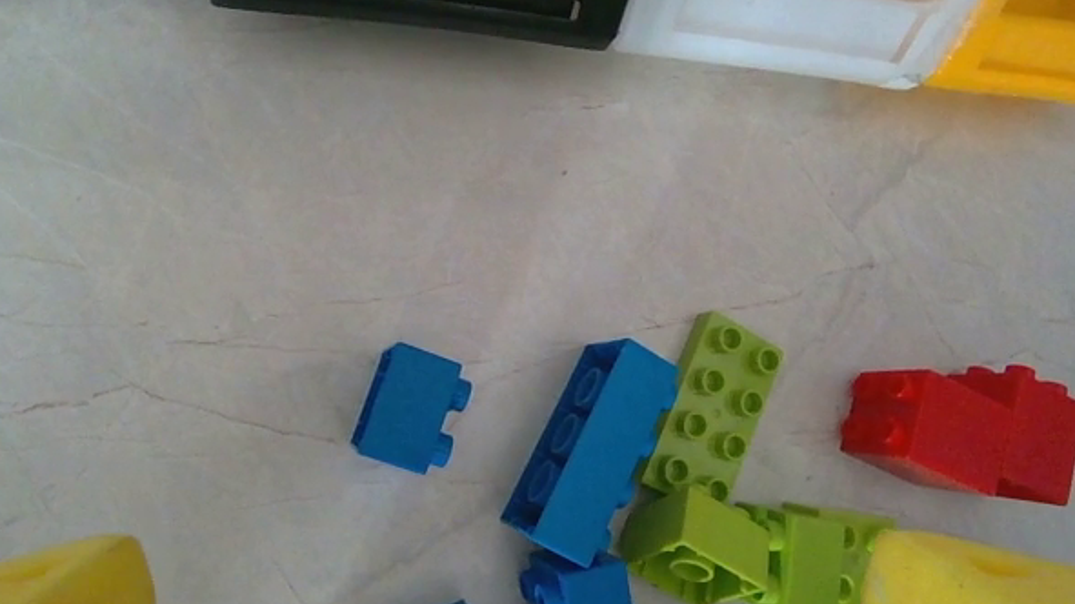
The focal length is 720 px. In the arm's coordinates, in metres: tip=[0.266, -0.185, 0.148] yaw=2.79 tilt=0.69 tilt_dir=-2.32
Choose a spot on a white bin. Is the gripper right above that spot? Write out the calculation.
White bin: at (803, 11)
Going straight down, the gripper lands at: (372, 491)
Error right in the picture: about 0.129 m
Error up in the picture: about 0.152 m
Picture right, in the arm's axes = (cos(yaw), sin(yaw)) = (cos(2.79), sin(2.79)) = (-0.939, 0.344)
Picture up, in the arm's axes = (-sin(yaw), cos(yaw)) = (-0.344, -0.939)
Move = error right * picture right + error up * picture up = 0.129 * (-0.939, 0.344) + 0.152 * (-0.344, -0.939) = (-0.173, -0.098) m
Target = tip + move = (0.266, -0.185) + (-0.173, -0.098) = (0.093, -0.283) m
Length of the move = sqrt((-0.173)^2 + (-0.098)^2) = 0.199 m
Lined up (within 0.02 m)? 0.199 >= 0.02, so no
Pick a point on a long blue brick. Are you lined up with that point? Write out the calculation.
Long blue brick: at (588, 446)
Going straight down, the gripper lands at: (372, 491)
Error right in the picture: about 0.056 m
Error up in the picture: about 0.013 m
Picture right, in the arm's axes = (cos(yaw), sin(yaw)) = (cos(2.79), sin(2.79)) = (-0.939, 0.344)
Picture up, in the arm's axes = (-sin(yaw), cos(yaw)) = (-0.344, -0.939)
Move = error right * picture right + error up * picture up = 0.056 * (-0.939, 0.344) + 0.013 * (-0.344, -0.939) = (-0.057, 0.007) m
Target = tip + move = (0.266, -0.185) + (-0.057, 0.007) = (0.209, -0.178) m
Length of the move = sqrt((-0.057)^2 + 0.007^2) = 0.057 m
Lined up (within 0.02 m)? 0.057 >= 0.02, so no
